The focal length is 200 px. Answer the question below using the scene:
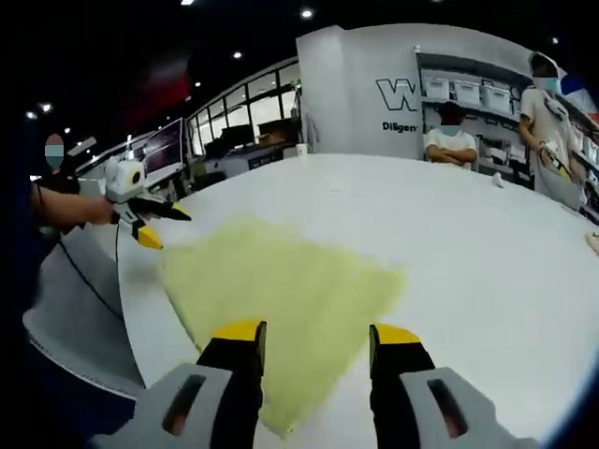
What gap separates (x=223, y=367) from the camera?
0.208 ft

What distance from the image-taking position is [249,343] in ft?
0.266

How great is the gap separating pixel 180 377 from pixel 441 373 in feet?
0.317

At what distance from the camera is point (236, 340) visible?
83 millimetres

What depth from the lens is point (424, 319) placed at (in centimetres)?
16.8

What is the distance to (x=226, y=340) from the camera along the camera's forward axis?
0.083 meters

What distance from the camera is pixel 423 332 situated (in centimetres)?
15.5

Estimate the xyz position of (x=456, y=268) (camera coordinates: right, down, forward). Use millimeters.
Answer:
(202, 49, 218)

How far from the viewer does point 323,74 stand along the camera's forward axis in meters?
2.017

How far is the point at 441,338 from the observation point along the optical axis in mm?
143

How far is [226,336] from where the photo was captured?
0.283 ft

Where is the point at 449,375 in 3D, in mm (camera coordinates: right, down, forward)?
(48, 49, 42)

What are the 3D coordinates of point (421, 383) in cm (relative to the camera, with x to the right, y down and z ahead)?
(3.8, 5.1, 4.5)
